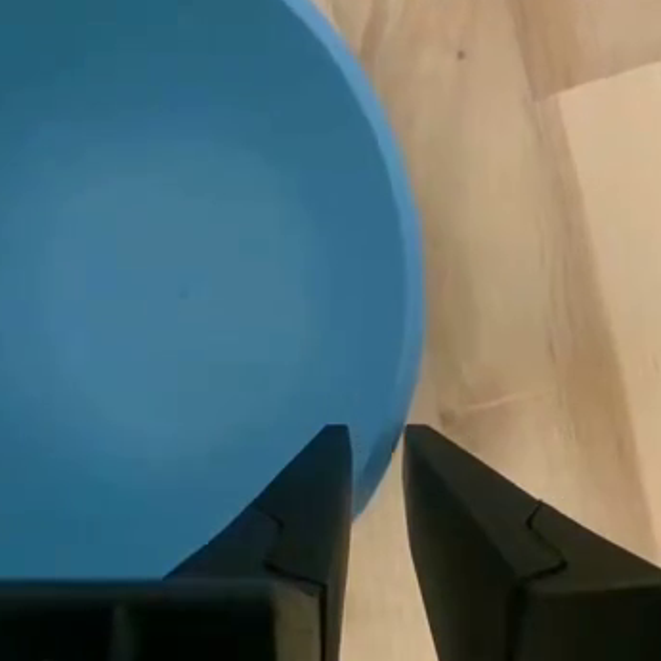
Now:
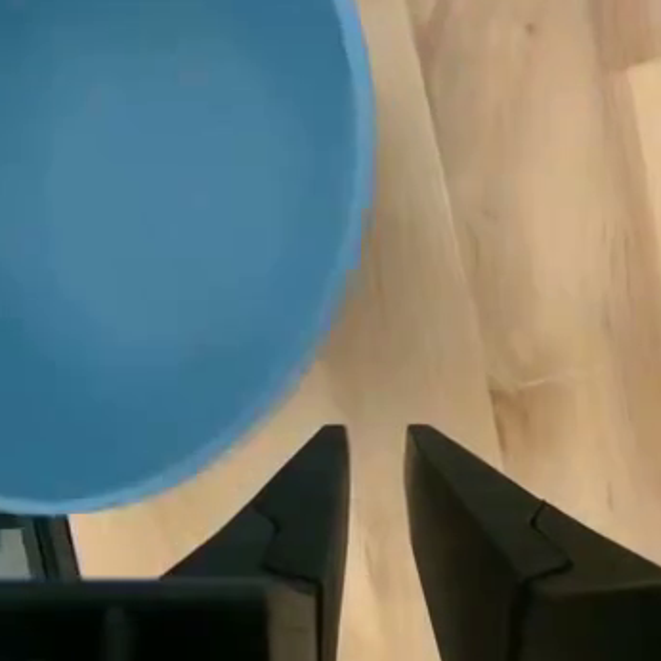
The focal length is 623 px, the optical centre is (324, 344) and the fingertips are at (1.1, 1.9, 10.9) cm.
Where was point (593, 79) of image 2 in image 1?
[524, 105]
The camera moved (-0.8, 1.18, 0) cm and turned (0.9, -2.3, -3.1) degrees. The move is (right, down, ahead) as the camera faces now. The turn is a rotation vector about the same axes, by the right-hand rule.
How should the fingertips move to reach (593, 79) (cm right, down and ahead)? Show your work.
In image 1: (524, 105)
Lens distortion: small
Without the rotation = (524, 105) rotated by (-0.9, 2.3, 3.1) degrees = (563, 125)
Parallax in y = 125 - 79 = 46 px
Pixels from centre = 125 - 344 = -219 px
Depth = (focal length * move down - pixels from centre * move ahead) / parallax = (623 * 1.18 - (-219) * 0) / 46 = (735.14 - 0) / 46 = 735.14 / 46 = 16.0 cm
Right of the camera = (x - centre x) * depth / focal length = (593 - 324) * 16.0 / 623 = 6.9 cm
Down from the camera = (y - centre y) * depth / focal length = (79 - 344) * 16.0 / 623 = -6.8 cm
From the fingertips = (right, down, depth) - fingertips = (6.9, -6.8, 16.0) - (1.1, 1.9, 10.9) = (5.8, -8.7, 5.1) cm
Between the fingers? no
